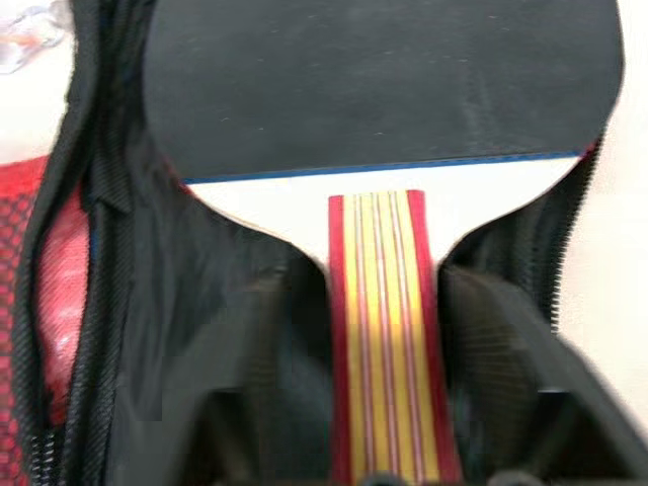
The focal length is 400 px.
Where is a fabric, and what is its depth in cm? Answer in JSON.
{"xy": [392, 425], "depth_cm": 8.0}
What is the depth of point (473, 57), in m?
0.12
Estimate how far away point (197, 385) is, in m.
0.06
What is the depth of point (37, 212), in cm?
12.6
